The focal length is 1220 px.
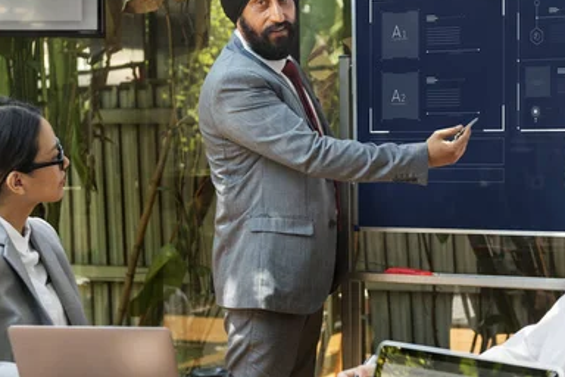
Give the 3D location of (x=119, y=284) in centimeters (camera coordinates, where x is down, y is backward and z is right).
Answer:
(39, -502, -66)

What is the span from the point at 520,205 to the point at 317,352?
0.92m

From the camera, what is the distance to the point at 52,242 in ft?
9.68

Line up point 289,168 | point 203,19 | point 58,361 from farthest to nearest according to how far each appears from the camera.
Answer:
point 203,19, point 289,168, point 58,361

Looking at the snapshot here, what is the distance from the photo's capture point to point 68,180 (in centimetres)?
507

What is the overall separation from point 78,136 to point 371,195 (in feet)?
4.70

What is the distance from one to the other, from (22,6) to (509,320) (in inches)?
84.4

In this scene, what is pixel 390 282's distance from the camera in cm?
421

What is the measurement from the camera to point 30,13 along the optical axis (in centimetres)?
463

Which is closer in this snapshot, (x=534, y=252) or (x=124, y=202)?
(x=534, y=252)

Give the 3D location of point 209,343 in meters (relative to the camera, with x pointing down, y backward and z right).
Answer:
(0.62, -4.91, -0.29)

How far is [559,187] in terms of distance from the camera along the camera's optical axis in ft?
12.6

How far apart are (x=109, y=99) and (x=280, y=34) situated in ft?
4.36

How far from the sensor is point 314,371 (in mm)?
4190

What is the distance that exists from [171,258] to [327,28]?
1153 mm

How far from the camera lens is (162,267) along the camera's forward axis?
4.91 m

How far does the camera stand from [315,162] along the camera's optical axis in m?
3.66

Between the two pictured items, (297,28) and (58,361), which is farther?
(297,28)

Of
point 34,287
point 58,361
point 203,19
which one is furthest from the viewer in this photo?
point 203,19

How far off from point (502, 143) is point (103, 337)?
2076 mm

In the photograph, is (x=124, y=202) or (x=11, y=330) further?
(x=124, y=202)

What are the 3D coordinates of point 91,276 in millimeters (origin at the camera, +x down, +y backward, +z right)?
(356, -5042, -776)

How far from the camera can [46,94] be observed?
16.4 feet
